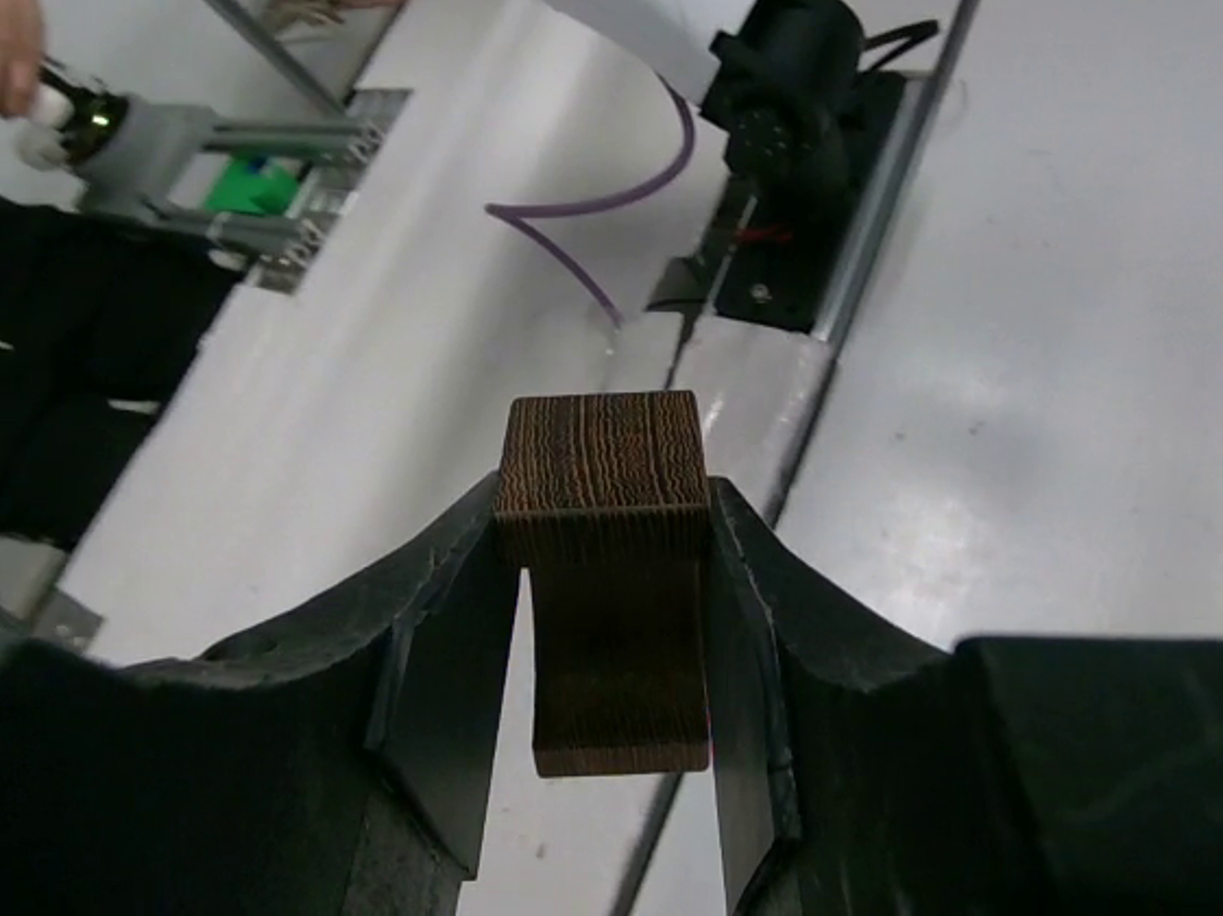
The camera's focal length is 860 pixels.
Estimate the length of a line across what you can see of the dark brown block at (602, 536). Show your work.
Actual size ≈ 6.1 cm
Edge pixels: (597, 398), (613, 773)
Size in pixels = √((613 − 597)² + (773 − 398)²) = 375 px
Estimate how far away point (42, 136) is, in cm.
85.1
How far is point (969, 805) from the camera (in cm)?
3.5
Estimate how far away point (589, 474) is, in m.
0.126
